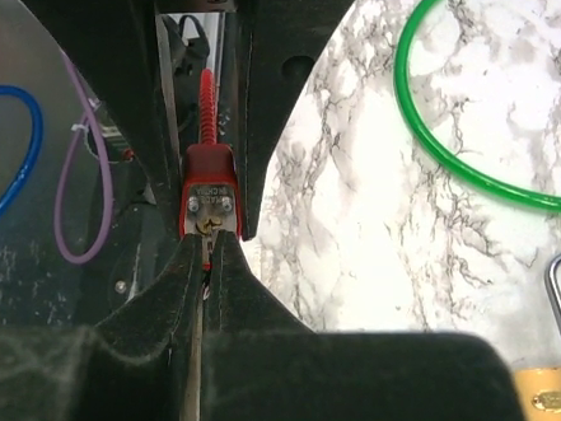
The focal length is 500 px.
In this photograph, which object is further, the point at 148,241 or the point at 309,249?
the point at 148,241

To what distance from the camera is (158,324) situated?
8.1 cm

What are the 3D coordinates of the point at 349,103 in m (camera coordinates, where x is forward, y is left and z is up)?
(0.494, -0.067, 0.106)

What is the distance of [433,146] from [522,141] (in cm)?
7.4

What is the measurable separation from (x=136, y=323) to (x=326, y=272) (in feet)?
1.213

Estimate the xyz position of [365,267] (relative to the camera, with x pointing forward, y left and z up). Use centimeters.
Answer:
(43.7, -7.1, -4.8)

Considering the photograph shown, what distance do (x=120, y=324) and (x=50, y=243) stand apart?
18.94 inches

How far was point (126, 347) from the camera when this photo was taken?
6.9cm

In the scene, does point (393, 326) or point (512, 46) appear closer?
point (393, 326)

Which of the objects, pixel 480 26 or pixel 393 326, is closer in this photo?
pixel 393 326

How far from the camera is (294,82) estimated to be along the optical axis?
0.122 meters

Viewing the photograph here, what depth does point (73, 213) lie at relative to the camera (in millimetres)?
516

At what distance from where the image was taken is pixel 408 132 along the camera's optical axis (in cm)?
47.1

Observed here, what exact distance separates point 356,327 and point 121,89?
346 millimetres

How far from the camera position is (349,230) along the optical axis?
1.480ft

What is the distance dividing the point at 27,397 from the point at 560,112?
0.500 metres

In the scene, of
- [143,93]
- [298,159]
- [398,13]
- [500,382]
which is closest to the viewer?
[500,382]

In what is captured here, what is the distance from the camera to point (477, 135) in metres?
0.456

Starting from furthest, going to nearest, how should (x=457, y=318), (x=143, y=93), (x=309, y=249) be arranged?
(x=309, y=249)
(x=457, y=318)
(x=143, y=93)

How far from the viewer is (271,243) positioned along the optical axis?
0.462 meters

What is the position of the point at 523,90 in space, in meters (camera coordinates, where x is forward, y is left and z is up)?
(0.461, -0.217, 0.108)

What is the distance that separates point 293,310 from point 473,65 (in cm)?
28.5

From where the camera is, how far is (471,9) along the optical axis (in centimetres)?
50.1
